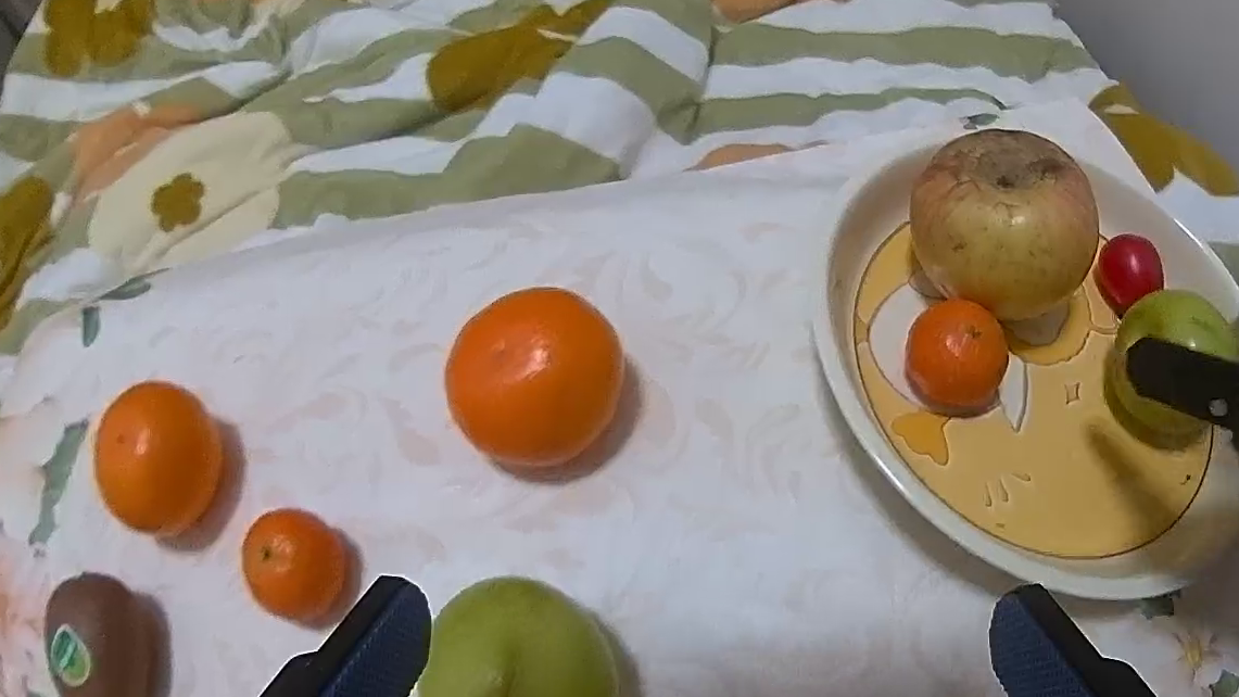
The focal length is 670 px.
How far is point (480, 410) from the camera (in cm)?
19.2
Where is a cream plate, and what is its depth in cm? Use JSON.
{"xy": [998, 467], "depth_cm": 21.7}
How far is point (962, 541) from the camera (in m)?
0.17
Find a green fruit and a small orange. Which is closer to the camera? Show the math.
Green fruit: at (521, 678), depth ≈ 14.4 cm
Small orange: at (533, 369), depth ≈ 19.1 cm
Depths: 14.4 < 19.1
Closer: green fruit
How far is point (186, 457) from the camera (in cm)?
18.4
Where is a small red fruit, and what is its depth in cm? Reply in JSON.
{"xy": [1130, 270], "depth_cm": 23.6}
